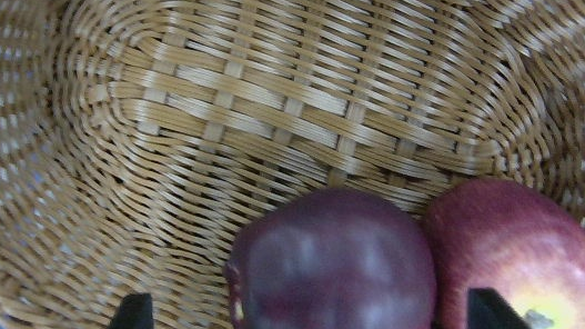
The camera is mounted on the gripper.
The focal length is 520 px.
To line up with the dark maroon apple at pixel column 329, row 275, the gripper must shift right.
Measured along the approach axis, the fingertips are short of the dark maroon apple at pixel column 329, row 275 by 4.0 cm.
